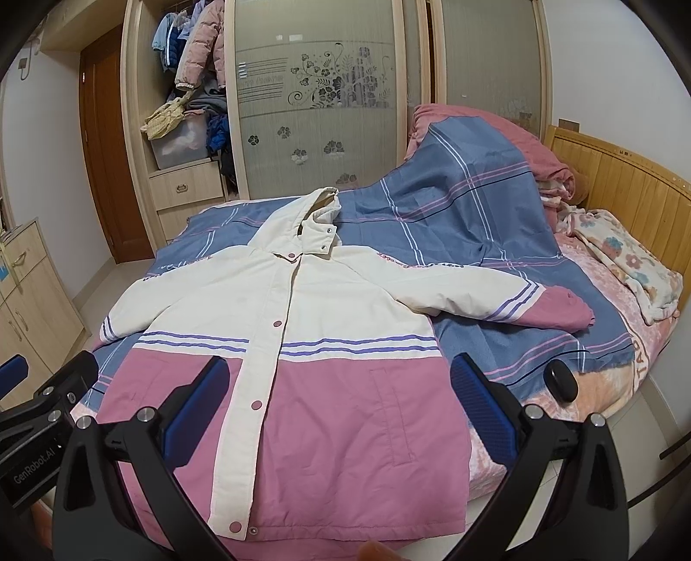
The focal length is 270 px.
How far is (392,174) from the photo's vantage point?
102.3 centimetres

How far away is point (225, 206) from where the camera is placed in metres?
1.073

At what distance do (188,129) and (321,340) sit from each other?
1.298 meters

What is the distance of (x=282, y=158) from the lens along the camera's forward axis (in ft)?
3.744

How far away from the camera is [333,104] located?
102.3cm

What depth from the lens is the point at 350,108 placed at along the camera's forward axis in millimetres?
1046

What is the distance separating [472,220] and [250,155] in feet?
3.274

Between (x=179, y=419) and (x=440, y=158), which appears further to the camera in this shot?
(x=440, y=158)

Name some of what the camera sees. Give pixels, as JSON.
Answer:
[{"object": "wooden headboard", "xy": [626, 203]}]

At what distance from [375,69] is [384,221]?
0.789 metres

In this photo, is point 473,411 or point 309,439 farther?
point 309,439

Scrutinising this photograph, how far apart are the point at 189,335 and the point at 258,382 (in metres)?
0.173

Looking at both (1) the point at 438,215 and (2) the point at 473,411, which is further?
(1) the point at 438,215

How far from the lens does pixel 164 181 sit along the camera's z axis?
3.702 feet

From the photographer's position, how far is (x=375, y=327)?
0.427 m

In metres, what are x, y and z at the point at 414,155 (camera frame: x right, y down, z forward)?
(0.283, -0.496, 0.936)

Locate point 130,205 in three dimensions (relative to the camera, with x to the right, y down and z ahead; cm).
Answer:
(-166.6, -60.0, 153.9)

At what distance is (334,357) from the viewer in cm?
37.7
